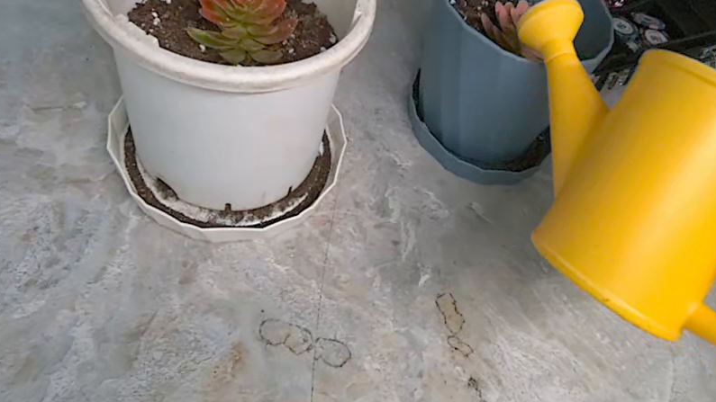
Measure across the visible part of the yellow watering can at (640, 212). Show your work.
True span ≈ 12.0 cm
Edges: (598, 298), (712, 69)
Span in the image = √((712 − 598)² + (298 − 69)²) = 256 px
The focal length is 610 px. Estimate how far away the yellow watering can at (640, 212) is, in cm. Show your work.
Depth = focal length × true span ÷ span in the image = 610 × 12.0 ÷ 256 = 28.6 cm
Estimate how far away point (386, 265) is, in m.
0.436
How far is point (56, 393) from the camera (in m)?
0.335
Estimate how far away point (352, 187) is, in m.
0.466
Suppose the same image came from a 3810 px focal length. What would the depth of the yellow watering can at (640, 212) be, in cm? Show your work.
Depth = focal length × true span ÷ span in the image = 3810 × 12.0 ÷ 256 = 178.6 cm
